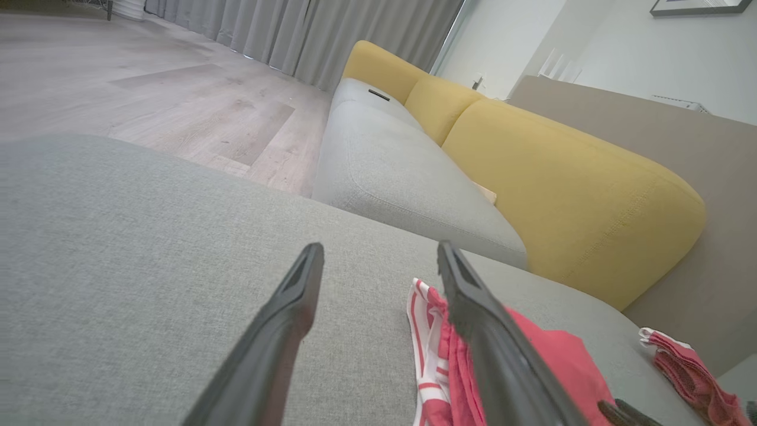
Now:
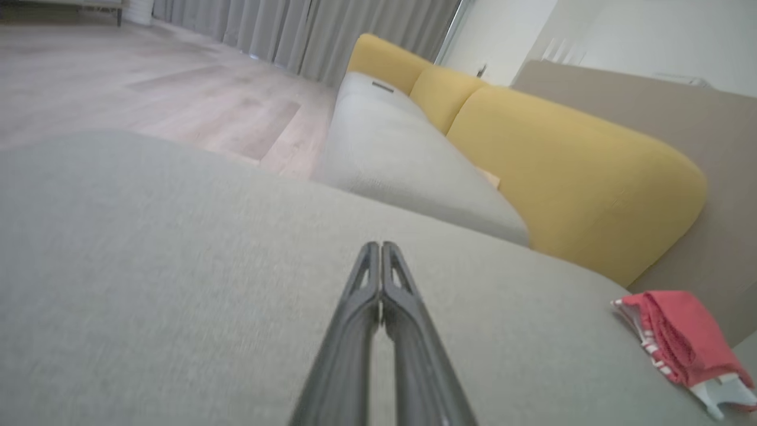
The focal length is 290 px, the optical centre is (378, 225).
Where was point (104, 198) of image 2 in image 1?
[65, 225]
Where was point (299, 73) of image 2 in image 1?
[294, 76]
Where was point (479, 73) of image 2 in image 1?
[475, 85]
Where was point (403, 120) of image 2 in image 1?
[400, 131]
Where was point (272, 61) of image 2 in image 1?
[266, 63]
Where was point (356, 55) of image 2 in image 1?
[352, 61]
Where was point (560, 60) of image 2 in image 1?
[556, 77]
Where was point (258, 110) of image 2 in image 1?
[250, 113]
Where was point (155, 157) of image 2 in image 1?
[132, 172]
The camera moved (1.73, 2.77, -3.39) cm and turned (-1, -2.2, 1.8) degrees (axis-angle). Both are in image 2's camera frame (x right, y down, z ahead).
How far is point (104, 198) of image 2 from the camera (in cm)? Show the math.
Same point in image 1: (65, 225)
Lens distortion: too large to triangulate
Depth by eye ≈ 24.8 cm
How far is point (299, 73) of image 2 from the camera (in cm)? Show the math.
Same point in image 1: (294, 76)
Lens distortion: small
With the camera's turn undone = (294, 76) rotated by (1, 2.2, -1.8) degrees = (301, 74)
Disparity in x = 301 - 299 = 2 px, too small to triangulate
Depth by eye ≈ 336.2 cm
